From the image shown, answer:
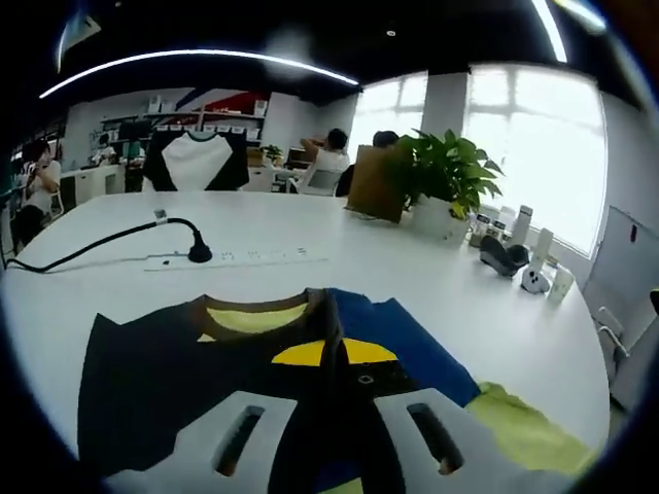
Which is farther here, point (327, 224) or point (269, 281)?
point (327, 224)

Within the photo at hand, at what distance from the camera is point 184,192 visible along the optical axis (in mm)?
637

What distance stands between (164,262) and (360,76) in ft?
14.125

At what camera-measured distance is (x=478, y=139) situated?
1825 millimetres

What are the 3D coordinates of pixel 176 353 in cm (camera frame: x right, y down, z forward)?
(-12.7, 8.7, 12.0)

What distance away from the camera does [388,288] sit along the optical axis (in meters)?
0.300

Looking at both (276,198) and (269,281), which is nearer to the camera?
(269,281)

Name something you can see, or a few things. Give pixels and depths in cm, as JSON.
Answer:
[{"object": "garment", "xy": [258, 381], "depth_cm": 6.4}]

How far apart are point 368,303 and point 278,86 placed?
538.9 centimetres

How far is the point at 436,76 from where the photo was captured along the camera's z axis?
2052mm

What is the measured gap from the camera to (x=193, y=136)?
0.696 metres

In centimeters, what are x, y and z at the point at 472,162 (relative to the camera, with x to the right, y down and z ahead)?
(41.9, -25.4, 54.1)

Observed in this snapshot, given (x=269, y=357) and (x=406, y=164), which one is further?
(x=406, y=164)

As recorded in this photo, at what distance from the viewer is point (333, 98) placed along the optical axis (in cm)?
426.7

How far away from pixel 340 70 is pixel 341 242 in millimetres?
3982

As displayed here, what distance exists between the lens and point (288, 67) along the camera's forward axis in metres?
3.067

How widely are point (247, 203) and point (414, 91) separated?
10.428ft

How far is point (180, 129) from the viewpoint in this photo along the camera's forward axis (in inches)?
126.98
